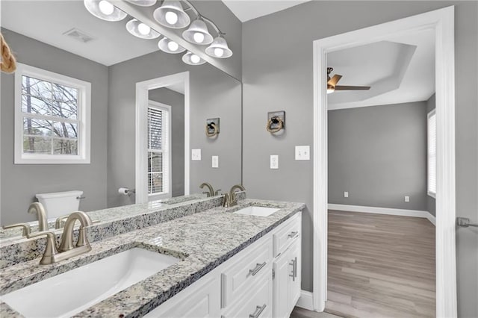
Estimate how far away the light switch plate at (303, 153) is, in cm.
210.5
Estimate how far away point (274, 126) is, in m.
2.22
